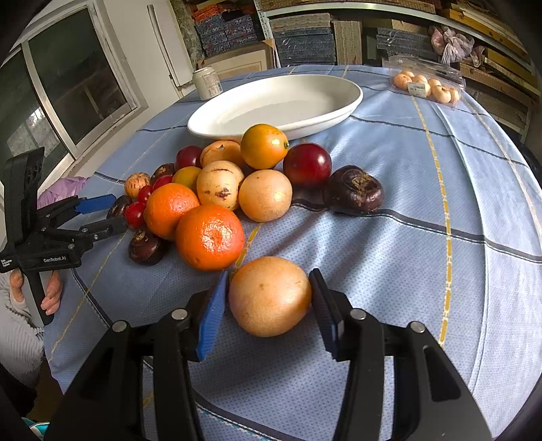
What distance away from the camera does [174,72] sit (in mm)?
1141

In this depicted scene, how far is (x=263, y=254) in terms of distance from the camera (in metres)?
0.145

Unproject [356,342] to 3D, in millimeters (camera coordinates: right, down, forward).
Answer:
(31, 42, 60)

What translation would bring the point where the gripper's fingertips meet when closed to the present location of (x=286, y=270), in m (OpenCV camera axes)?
(0.008, -0.013, -0.025)

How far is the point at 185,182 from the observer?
6.77 inches

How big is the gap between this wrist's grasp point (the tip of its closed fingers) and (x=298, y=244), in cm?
3.1

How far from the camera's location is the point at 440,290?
94mm

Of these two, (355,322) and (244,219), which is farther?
(244,219)

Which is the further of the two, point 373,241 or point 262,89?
point 262,89

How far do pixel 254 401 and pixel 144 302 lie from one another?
0.114 metres

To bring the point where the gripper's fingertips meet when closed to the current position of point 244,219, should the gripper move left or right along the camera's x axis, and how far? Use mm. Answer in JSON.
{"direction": "left", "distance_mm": 20}

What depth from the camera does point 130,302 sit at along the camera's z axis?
0.468 ft

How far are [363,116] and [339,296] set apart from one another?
253mm

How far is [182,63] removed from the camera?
1153 millimetres

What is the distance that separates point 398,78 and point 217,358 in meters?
0.515

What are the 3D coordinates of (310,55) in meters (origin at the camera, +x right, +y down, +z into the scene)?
(0.270, -1.074, 0.989)

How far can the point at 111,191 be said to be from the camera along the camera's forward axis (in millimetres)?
287

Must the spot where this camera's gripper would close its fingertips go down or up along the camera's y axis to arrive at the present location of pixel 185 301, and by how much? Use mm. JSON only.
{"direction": "down", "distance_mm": 20}

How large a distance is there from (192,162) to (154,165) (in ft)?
0.459

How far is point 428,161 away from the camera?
0.162 m

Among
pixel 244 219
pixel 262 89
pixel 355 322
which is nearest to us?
pixel 355 322

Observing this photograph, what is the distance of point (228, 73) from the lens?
1188 millimetres

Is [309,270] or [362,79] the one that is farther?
[362,79]

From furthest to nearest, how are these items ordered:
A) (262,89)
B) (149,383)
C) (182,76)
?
(182,76) > (262,89) > (149,383)

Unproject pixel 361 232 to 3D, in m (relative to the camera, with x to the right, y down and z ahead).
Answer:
(0.065, 0.006, 0.135)

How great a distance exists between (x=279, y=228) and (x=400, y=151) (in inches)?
6.17

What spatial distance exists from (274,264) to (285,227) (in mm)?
52
